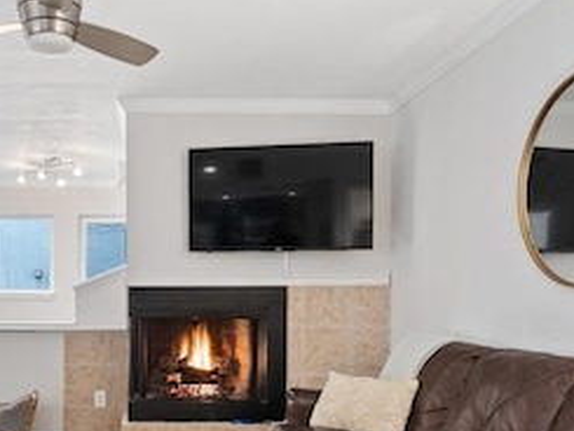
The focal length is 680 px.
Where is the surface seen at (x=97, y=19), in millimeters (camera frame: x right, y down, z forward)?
(-845, -851, 3018)

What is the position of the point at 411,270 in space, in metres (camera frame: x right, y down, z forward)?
(0.72, 0.35, 4.32)

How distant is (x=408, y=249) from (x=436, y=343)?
89 centimetres

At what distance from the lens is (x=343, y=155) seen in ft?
14.5

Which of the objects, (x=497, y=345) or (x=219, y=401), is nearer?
(x=497, y=345)

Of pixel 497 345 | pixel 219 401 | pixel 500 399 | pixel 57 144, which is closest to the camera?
pixel 500 399

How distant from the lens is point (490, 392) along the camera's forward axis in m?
2.83

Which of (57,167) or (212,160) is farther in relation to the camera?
(57,167)

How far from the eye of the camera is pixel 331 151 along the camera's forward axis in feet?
14.5

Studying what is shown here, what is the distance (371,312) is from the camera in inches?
179

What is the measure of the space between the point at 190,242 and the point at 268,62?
1.20 metres

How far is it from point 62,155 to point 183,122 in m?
1.58

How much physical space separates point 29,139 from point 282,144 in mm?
1933

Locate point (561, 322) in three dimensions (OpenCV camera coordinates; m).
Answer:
(1.05, 0.44, 2.92)

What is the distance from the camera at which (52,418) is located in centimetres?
504

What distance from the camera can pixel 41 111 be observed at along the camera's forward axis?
14.1 ft

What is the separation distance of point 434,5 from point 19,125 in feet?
9.19

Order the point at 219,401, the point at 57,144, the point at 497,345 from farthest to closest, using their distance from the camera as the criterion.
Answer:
the point at 57,144
the point at 219,401
the point at 497,345

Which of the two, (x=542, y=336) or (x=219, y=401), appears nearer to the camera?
(x=542, y=336)

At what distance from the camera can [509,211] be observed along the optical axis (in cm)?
328

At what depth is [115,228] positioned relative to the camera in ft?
22.2

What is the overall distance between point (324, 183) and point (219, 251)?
2.53ft

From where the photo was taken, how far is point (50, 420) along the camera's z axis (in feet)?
16.5
